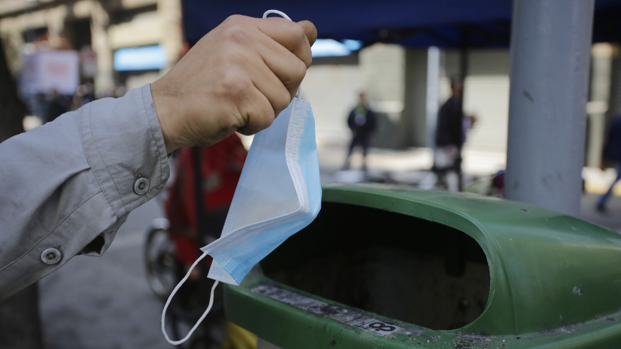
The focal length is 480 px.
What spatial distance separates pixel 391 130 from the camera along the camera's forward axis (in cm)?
1396

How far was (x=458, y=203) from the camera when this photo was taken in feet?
4.03

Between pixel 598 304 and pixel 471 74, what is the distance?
12.6 m

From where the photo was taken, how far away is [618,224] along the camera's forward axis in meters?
6.44

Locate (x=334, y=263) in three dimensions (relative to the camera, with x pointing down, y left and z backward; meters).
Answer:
(0.34, -0.09, -1.82)

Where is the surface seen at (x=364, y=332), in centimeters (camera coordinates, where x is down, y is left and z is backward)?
(36, -12, -108)

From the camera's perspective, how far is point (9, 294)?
1.00m

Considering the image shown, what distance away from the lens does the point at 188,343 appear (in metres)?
3.29

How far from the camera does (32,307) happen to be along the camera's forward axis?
2.65 m

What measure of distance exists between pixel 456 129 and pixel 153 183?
7.17m

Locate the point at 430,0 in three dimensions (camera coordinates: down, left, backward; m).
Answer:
(-1.31, -0.90, -3.61)

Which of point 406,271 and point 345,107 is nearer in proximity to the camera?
point 406,271

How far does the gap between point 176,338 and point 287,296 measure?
238cm

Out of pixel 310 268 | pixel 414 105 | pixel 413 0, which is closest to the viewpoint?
pixel 310 268

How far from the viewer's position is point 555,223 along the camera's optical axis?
1.24 meters

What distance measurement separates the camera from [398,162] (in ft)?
40.5

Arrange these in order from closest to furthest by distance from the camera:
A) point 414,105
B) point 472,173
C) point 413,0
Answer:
point 413,0
point 472,173
point 414,105

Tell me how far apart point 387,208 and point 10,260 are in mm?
870

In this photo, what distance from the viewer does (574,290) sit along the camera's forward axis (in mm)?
1110

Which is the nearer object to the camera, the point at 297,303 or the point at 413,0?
the point at 297,303

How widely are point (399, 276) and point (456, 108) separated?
646 cm

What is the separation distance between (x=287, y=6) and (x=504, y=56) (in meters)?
10.2

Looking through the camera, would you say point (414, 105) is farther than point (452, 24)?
Yes
